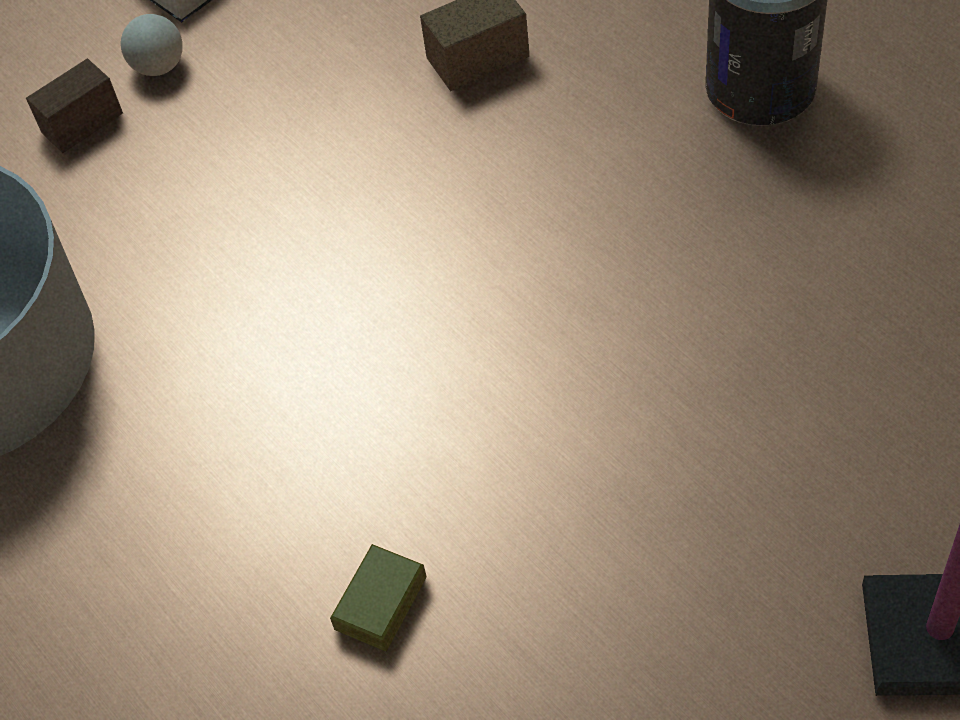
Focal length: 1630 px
What's the distance to the ball seen at <151, 45> from the camera position, in millimeters?
Roughly 1126 mm from the viewpoint.
How far is point <941, 625> from where the picture was taken, in millimeters?
Roughly 842 mm.
Depth-wise, which is further back, the box seen at <474, 39> or point <131, 715>?
I think the box seen at <474, 39>.
Quick one: depth of point <637, 81>, in millimeters?
I'd say 1117 mm.
Say whether point <198, 94> is located less than 2600 mm from the camera that shot this. Yes or no?
yes
what depth is point <306, 467> at
Use millimeters.
The depth is 966 mm.
depth from camera for the block seen at <74, 105>
Use millimeters.
Its depth is about 1105 mm.
